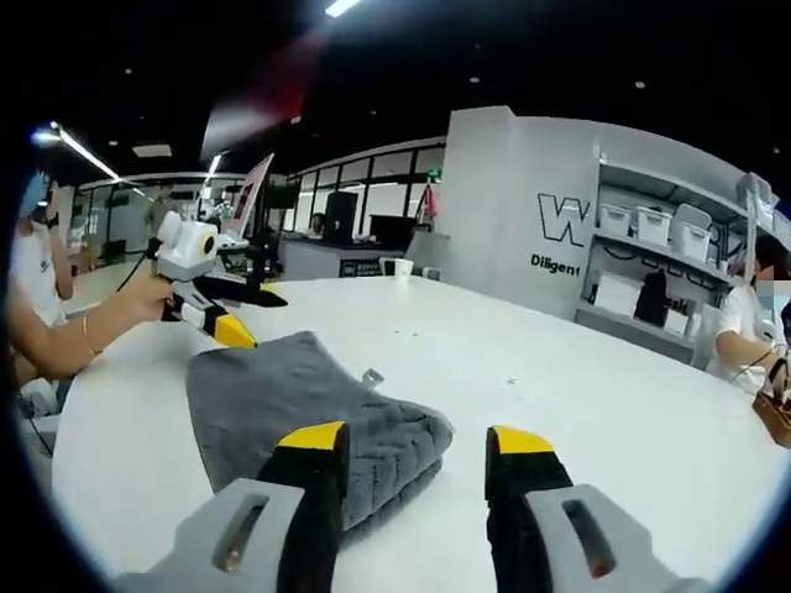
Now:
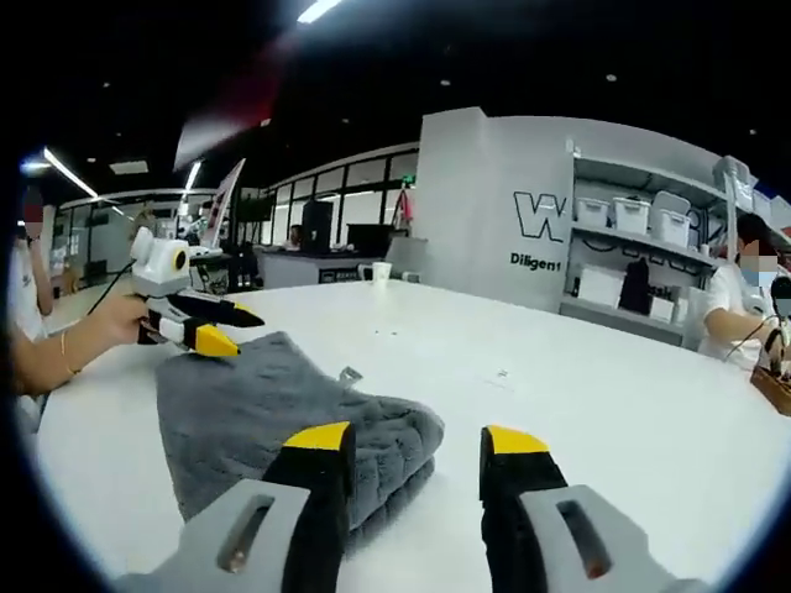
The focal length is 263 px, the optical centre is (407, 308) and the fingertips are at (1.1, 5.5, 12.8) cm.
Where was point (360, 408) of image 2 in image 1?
[381, 410]
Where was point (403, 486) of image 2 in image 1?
[413, 481]
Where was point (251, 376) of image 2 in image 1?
[282, 373]
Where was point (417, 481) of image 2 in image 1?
[425, 478]
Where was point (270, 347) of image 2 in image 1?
[298, 346]
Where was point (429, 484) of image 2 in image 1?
[436, 482]
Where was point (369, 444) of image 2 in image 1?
[391, 443]
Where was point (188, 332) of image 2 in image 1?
[208, 321]
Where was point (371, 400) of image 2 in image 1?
[392, 403]
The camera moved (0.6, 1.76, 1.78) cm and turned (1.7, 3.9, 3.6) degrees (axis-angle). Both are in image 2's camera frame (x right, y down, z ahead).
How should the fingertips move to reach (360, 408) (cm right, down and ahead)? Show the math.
Match in image 1: (381, 410)
Lens distortion: small
Corrected for the turn = (381, 410) rotated by (-1.7, -3.9, -3.6) degrees = (369, 422)
Parallax in y = 422 − 408 = 14 px
Pixels from centre = 422 − 308 = 114 px
Depth = (focal length × move down − pixels from centre × move ahead) / parallax = (263 × 1.76 − 114 × 1.78) / 14 = (462.88 − 202.92) / 14 = 259.96 / 14 = 18.6 cm
Right of the camera ≈ -3.5 cm
Down from the camera ≈ 7.6 cm
Offset = (right, down, depth) − fingertips = (-3.5, 7.6, 18.6) − (1.1, 5.5, 12.8) = (-4.6, 2.1, 5.8) cm
Would closing now pinch that exact spot? no
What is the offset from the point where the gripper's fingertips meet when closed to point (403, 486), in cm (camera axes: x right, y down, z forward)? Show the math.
Match in image 1: (413, 481)
Lens distortion: too large to triangulate
Depth ≈ 13.8 cm
Right of the camera ≈ -0.2 cm
Down from the camera ≈ 11.2 cm
Offset = (right, down, depth) − fingertips = (-0.2, 11.2, 13.8) − (1.1, 5.5, 12.8) = (-1.3, 5.7, 1.0) cm
Would closing now pinch that exact spot? no
